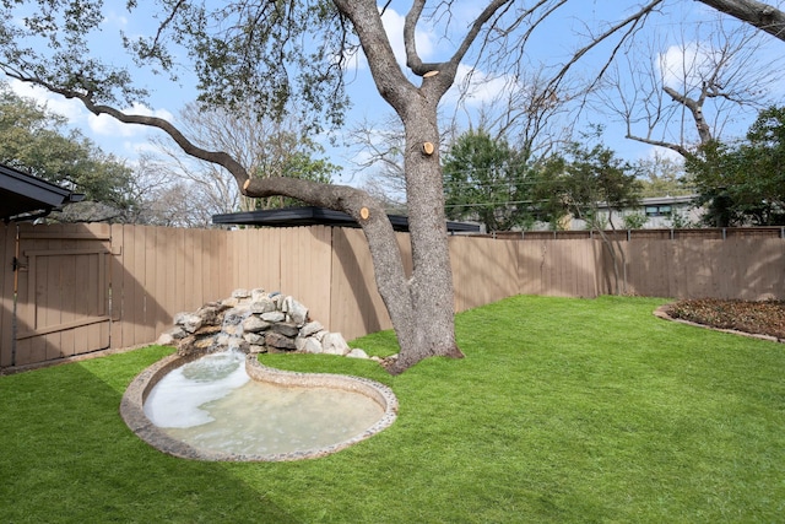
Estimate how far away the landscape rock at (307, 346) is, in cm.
572.5
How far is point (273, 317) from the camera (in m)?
5.797
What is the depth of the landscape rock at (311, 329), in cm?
583.2
